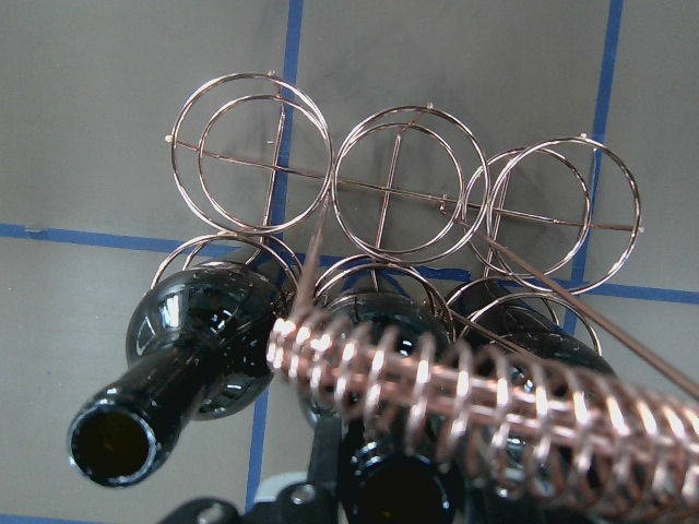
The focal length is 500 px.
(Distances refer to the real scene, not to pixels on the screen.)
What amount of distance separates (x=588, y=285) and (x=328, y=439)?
297mm

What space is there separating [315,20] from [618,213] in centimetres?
27.4

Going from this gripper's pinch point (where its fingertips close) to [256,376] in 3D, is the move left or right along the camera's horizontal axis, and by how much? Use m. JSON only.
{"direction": "left", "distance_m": 0.056}

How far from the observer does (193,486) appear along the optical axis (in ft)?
1.348

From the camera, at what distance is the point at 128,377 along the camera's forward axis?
0.153 meters

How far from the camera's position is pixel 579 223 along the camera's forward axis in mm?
358

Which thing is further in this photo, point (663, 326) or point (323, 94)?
point (663, 326)

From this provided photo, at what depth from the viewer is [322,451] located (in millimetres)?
135

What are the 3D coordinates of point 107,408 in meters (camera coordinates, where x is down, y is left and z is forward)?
(0.041, 0.068, 0.138)

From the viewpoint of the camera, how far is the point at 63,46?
0.366m

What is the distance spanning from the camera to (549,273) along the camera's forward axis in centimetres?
38.2

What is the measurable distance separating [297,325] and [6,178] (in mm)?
396

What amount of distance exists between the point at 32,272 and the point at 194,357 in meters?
0.276

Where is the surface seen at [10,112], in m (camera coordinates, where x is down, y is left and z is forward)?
(-0.108, 0.256, 0.370)

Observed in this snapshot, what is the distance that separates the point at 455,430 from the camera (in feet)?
0.360

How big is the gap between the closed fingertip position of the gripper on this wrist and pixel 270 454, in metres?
0.280

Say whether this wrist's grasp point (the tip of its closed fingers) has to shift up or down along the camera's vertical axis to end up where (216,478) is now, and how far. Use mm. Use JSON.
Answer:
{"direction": "down", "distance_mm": 119}

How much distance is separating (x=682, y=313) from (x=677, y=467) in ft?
1.258

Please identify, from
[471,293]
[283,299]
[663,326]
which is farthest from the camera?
[663,326]

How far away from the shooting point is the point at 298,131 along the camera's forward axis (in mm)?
378

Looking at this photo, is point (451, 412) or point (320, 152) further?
point (320, 152)

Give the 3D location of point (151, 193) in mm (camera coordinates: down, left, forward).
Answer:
(-49, 155, 381)

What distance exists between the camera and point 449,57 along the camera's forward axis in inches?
14.75

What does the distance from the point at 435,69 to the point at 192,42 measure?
0.588ft

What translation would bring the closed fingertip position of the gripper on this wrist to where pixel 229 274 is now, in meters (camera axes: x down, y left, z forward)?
(-0.053, 0.070, 0.077)

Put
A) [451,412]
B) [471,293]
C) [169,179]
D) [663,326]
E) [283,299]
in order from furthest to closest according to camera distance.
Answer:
[663,326] > [169,179] > [471,293] > [283,299] > [451,412]

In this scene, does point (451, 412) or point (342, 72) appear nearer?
point (451, 412)
